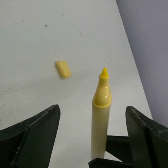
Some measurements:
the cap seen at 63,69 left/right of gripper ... left
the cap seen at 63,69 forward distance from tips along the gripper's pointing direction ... 19 centimeters
